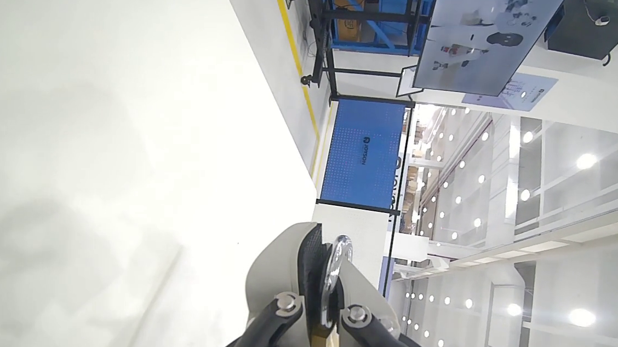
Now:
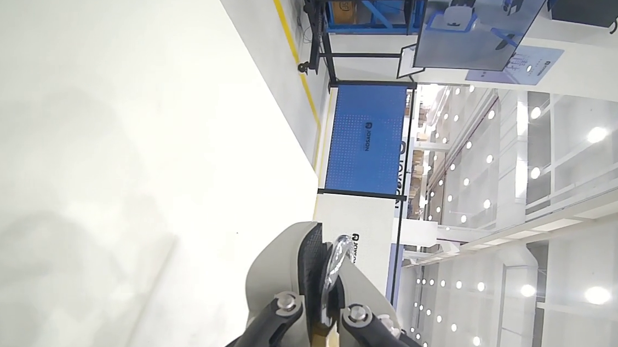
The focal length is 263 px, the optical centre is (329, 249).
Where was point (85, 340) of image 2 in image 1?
[89, 344]
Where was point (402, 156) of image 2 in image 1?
[397, 171]
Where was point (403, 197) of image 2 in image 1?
[397, 212]
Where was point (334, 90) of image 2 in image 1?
[334, 104]
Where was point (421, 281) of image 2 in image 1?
[410, 295]
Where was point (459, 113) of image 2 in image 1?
[454, 133]
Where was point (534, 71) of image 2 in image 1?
[529, 98]
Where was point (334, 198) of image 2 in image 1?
[330, 209]
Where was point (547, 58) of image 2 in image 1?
[541, 86]
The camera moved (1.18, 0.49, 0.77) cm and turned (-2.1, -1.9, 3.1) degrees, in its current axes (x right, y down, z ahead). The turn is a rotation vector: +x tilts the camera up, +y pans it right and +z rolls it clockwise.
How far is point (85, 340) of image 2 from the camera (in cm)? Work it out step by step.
Match in image 1: (89, 344)
Lens distortion: too large to triangulate
Depth by eye: about 17.0 cm
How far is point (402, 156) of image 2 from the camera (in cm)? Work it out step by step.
Match in image 1: (397, 171)
Lens distortion: small
Without the rotation = (397, 171) rotated by (2.1, 1.9, -3.1) degrees = (403, 156)
Parallax in x = 403 - 402 = 1 px, too small to triangulate
Depth by eye: about 330.9 cm
